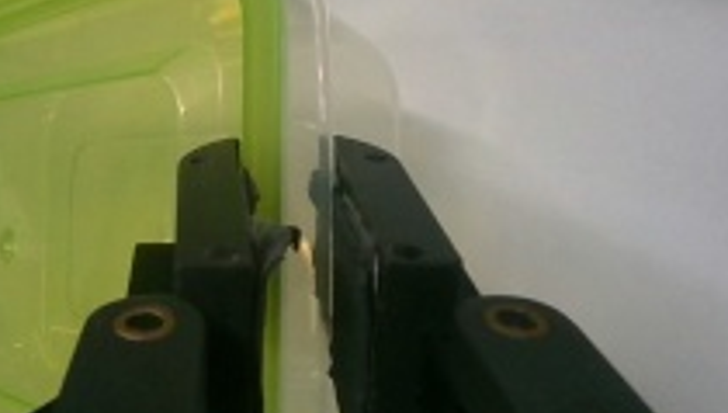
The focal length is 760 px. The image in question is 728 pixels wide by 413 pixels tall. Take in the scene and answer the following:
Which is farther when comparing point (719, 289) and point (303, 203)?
point (719, 289)

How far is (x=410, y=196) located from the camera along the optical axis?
9.3cm

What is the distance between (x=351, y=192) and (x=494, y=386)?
3.4 centimetres

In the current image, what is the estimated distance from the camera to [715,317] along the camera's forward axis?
0.127 meters

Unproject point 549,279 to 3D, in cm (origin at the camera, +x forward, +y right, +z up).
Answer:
(14.3, 3.2, -1.3)

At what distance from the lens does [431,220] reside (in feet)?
0.288

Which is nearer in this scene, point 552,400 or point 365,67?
point 552,400

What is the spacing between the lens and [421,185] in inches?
6.40

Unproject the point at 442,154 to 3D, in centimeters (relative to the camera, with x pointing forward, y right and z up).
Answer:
(16.1, 1.5, 1.1)

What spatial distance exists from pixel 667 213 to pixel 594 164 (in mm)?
15

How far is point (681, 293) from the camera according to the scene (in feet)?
0.428

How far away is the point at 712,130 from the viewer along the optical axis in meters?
0.133

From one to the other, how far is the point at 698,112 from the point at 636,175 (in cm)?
1.4

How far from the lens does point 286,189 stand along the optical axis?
0.102 m

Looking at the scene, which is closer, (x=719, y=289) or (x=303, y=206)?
(x=303, y=206)

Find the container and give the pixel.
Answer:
(39, 196)

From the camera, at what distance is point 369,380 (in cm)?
8.1
